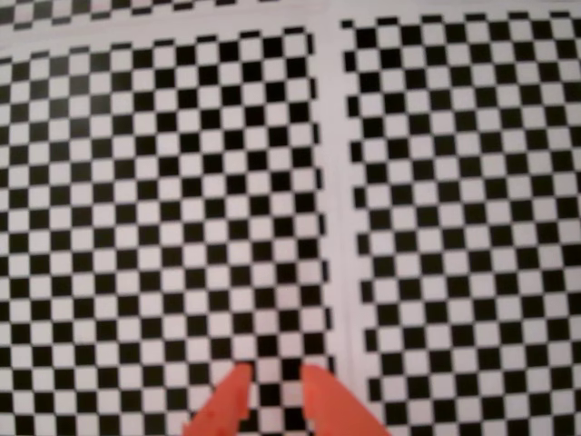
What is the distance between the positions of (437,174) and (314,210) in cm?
3.5

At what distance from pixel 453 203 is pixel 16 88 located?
130 millimetres

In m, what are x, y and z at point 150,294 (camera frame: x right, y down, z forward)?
(-0.038, 0.020, 0.086)

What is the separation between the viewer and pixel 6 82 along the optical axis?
0.300 feet

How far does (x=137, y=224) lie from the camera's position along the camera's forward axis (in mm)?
88

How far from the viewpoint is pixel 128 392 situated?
86 millimetres

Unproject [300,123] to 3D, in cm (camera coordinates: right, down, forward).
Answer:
(0.3, -2.8, 8.9)

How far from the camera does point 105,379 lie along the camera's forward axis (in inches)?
3.39

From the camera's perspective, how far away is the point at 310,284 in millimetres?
87

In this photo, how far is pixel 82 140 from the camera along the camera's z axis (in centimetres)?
8.9

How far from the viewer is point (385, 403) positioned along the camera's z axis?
0.277ft

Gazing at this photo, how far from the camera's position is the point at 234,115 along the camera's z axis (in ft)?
0.291

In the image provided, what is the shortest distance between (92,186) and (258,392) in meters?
0.073

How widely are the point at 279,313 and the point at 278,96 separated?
61 mm

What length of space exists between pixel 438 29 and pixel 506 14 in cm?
2.0

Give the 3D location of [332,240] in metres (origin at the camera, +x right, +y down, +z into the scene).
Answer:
(0.012, 0.005, 0.086)

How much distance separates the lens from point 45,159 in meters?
0.089

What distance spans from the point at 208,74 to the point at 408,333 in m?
0.091
